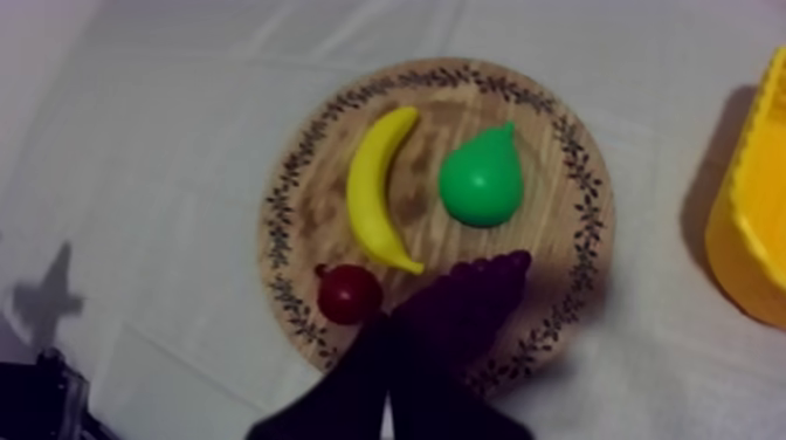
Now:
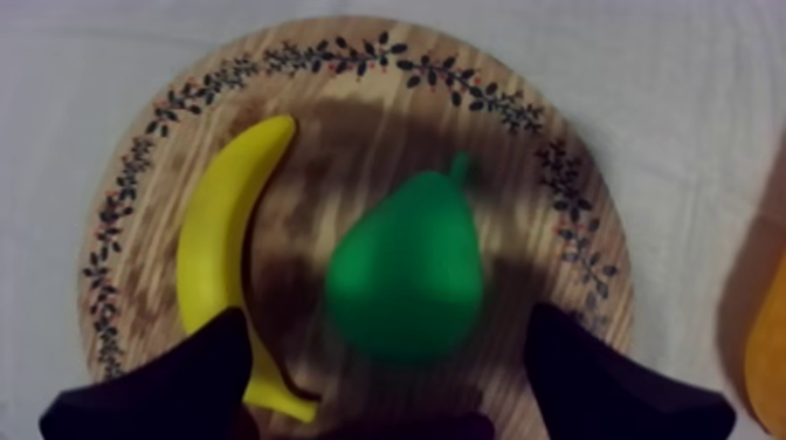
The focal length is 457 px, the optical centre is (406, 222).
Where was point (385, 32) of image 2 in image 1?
[467, 65]
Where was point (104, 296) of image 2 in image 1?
[281, 214]
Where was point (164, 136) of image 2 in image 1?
[334, 120]
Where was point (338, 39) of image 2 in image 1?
[441, 68]
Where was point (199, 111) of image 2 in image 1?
[358, 107]
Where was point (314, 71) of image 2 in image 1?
[427, 86]
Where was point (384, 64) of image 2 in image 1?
[467, 82]
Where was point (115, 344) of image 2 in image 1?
[284, 244]
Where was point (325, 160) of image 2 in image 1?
[434, 133]
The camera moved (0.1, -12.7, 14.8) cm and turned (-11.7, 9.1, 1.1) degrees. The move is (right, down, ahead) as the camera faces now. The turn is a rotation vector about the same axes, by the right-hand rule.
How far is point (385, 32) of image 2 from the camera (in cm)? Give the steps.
Match in image 1: (467, 65)
Lens distortion: too large to triangulate
Estimated depth ~ 21.7 cm
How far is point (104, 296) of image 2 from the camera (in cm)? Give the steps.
Match in image 1: (281, 214)
Lens distortion: too large to triangulate
Estimated depth ~ 21.9 cm
